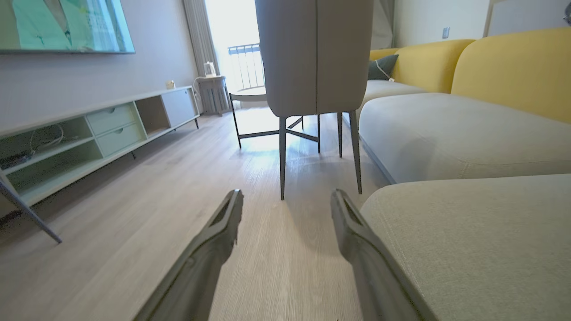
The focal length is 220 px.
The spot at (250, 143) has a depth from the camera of 2.109m.
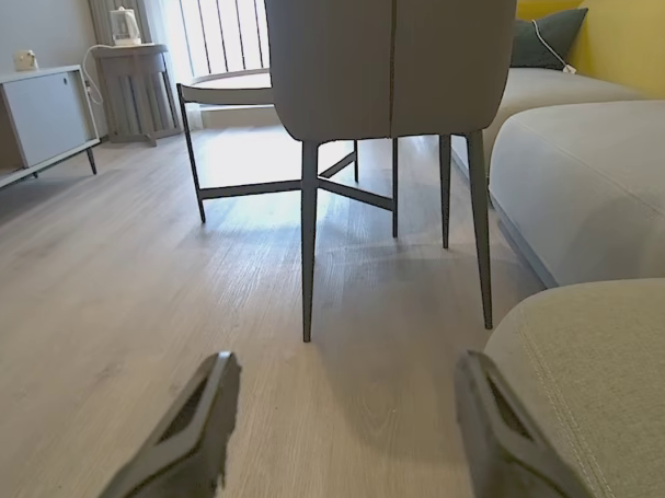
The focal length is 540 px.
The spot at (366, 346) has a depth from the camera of 1.122m.
